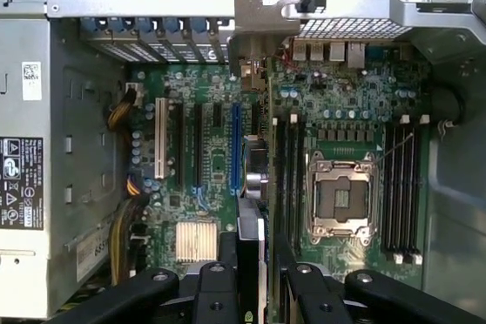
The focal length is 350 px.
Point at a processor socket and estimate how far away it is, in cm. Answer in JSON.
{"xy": [341, 186], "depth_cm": 36.9}
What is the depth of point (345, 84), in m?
0.363
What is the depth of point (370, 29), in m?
0.277
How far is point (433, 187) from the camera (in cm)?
36.0
